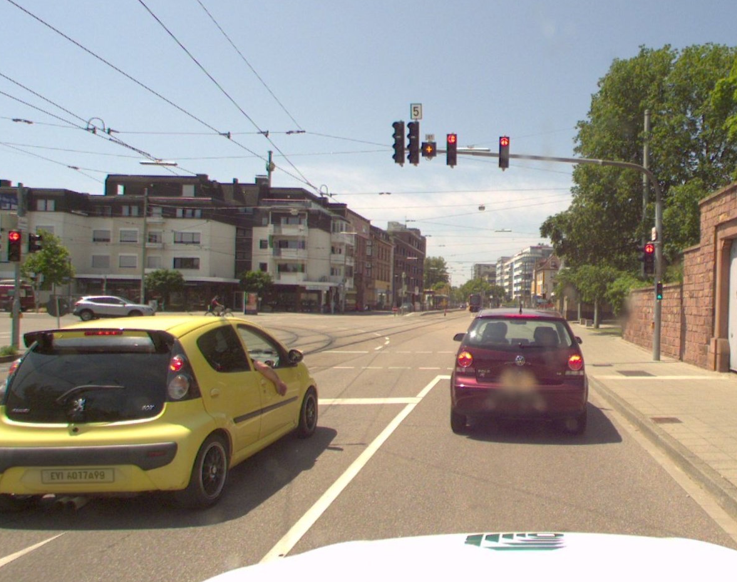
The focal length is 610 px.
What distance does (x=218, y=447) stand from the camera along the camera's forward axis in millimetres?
5123

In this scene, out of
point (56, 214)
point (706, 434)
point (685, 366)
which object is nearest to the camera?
point (706, 434)

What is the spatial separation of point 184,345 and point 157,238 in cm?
6560

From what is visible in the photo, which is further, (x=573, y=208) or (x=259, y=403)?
(x=573, y=208)

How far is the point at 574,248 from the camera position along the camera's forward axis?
101 ft

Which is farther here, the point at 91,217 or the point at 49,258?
the point at 91,217

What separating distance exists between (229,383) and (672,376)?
9.31 m

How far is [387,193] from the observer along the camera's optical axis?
2339 centimetres

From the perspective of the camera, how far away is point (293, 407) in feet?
21.9

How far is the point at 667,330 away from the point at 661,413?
1036 centimetres

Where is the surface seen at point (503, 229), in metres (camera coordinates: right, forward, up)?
(13.59, 58.66, 6.00)

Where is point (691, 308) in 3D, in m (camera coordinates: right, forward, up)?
(8.09, 13.87, -0.42)

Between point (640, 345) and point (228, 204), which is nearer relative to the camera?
point (640, 345)

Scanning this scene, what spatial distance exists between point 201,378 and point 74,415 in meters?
0.83

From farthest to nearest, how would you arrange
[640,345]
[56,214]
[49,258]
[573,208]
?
[56,214]
[49,258]
[573,208]
[640,345]

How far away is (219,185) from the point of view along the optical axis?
79.8m

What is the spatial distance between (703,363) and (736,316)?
5.51 feet

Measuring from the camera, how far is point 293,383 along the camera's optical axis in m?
6.74

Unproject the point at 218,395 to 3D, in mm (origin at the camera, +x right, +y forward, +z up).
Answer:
(-1114, 5195, -819)

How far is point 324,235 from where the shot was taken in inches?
3100

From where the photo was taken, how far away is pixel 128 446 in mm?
4756

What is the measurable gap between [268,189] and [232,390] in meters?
77.3

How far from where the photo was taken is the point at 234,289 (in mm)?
78336
